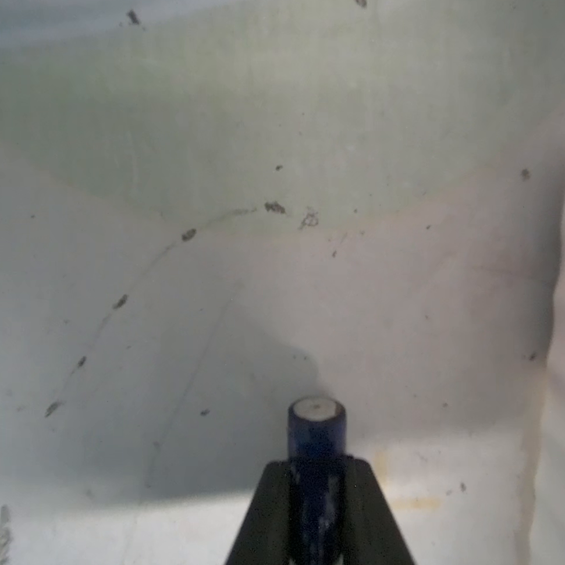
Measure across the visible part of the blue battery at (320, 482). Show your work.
Physical span ≈ 1.1 cm
Edges: (291, 482), (342, 483)
Span in pixels = sqrt((342 - 291)^2 + (483 - 482)^2) = 51 px
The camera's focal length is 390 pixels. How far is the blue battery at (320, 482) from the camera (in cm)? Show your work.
Distance = focal length * physical span / span in pixels = 390 * 1.1 / 51 = 8.4 cm
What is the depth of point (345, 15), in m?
0.09
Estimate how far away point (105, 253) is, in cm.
9.1
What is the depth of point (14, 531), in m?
0.10
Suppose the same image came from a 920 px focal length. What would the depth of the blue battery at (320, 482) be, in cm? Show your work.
Distance = focal length * physical span / span in pixels = 920 * 1.1 / 51 = 19.8 cm
